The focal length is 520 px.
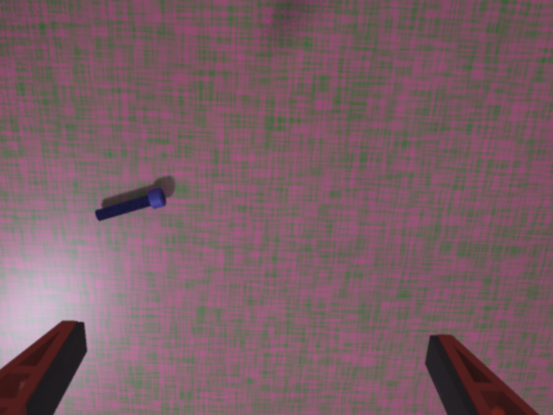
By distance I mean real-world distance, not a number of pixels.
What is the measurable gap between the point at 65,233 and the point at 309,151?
0.350 feet

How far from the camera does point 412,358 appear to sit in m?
0.245

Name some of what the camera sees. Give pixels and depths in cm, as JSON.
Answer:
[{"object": "bolt", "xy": [135, 204], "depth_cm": 20.5}]

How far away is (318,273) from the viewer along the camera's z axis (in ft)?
0.743

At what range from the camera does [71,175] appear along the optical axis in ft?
0.675

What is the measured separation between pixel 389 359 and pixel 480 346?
4.2 cm

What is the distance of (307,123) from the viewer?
202mm

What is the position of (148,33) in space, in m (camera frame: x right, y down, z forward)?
(-0.046, -0.063, 0.187)

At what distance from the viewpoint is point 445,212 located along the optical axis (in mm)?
218

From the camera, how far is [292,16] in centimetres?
18.7

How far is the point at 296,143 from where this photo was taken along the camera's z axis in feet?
0.671

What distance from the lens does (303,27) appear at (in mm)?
189

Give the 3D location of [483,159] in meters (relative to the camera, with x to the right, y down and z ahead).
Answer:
(0.082, -0.019, 0.210)

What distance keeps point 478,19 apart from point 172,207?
136 mm
